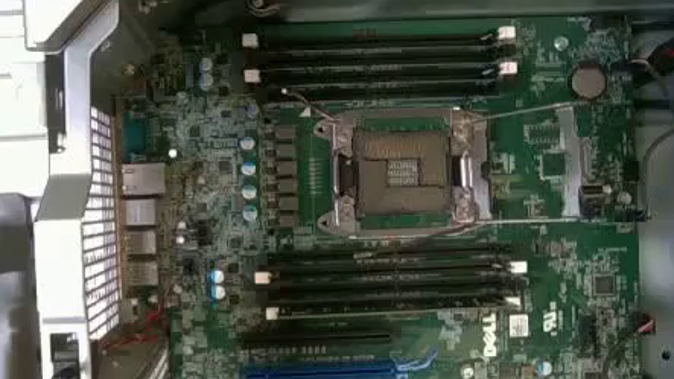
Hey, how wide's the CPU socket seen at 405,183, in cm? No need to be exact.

9 cm.

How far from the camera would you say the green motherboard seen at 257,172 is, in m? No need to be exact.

0.36 m.

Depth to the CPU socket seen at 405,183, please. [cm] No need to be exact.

35 cm.

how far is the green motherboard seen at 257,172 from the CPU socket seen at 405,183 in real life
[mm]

87 mm.

